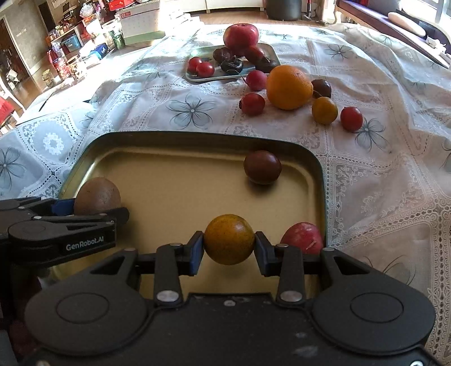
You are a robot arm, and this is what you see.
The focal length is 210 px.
If x-coordinates increased from the right edge toward the left edge, would the small yellow-orange tomato at column 229, row 238 have a higher x-coordinate than the kiwi?
no
If a plate must go to the right of both the kiwi and the red fruit at column 303, row 238 in the image, which one must it go beside, the kiwi or the red fruit at column 303, row 238?
the red fruit
Once the picture is rotated 180 degrees, which would have the larger top-origin y pixel value, the red fruit at column 303, row 238 or the red apple?
the red apple
In the OpenGL convention, where the camera looks down the negative z axis, which object has a z value nearer to zero, the red apple or the small yellow-orange tomato at column 229, row 238?
the small yellow-orange tomato
Does the red apple fail to be farther from the camera than the red fruit at column 303, row 238?
no
Seen from the camera, is the motion left or right when the hand shifts sideways from where the small yellow-orange tomato at column 229, row 238 is to where the red fruit at column 303, row 238 is?
right
